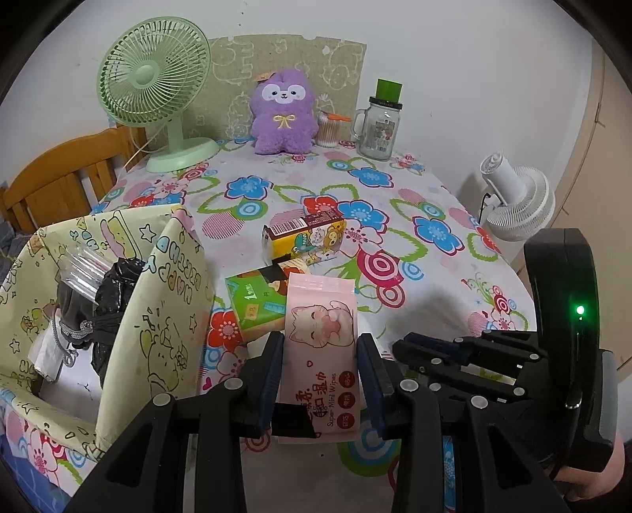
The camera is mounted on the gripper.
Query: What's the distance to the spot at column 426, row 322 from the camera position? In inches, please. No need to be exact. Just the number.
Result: 8
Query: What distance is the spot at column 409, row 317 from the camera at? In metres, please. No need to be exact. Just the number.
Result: 0.21
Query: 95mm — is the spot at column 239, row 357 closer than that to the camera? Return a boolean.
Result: False
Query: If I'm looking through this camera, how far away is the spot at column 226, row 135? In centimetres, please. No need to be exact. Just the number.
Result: 52
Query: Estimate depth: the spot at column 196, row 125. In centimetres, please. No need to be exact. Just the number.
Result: 48
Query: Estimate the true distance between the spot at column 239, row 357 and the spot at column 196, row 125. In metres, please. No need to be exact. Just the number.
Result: 0.60
